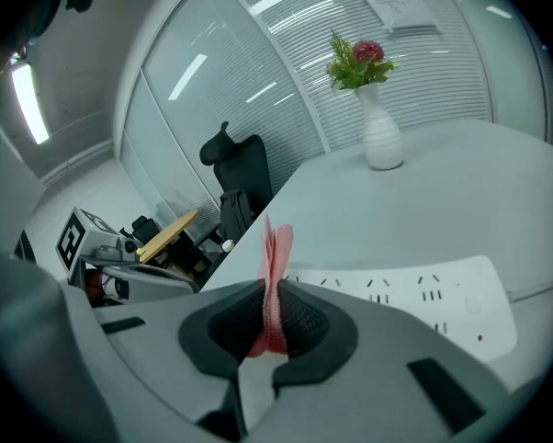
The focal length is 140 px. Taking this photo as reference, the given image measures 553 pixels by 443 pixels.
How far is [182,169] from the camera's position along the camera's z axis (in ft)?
3.92

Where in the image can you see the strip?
(416, 295)

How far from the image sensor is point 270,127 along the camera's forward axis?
2.361ft

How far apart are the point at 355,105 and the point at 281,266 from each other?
0.80 metres

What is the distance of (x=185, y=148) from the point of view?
103.2 centimetres

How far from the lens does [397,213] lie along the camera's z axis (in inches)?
6.70

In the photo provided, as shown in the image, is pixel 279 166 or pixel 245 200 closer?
pixel 245 200

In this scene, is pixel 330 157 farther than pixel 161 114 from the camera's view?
No

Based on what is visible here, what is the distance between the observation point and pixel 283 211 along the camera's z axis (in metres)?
0.35

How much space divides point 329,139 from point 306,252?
690 mm

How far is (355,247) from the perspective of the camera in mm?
168

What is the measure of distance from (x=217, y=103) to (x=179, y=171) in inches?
33.95

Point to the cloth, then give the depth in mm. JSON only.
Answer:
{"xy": [276, 258], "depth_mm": 109}

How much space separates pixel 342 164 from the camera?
1.463ft

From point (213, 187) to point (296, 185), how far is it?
0.98 meters

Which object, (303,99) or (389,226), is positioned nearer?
(389,226)

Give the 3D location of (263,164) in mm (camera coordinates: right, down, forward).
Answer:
(-70, -303, 690)

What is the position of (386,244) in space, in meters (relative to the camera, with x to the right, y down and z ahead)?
(0.136, 0.031, 0.146)

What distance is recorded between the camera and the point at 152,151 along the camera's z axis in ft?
3.89
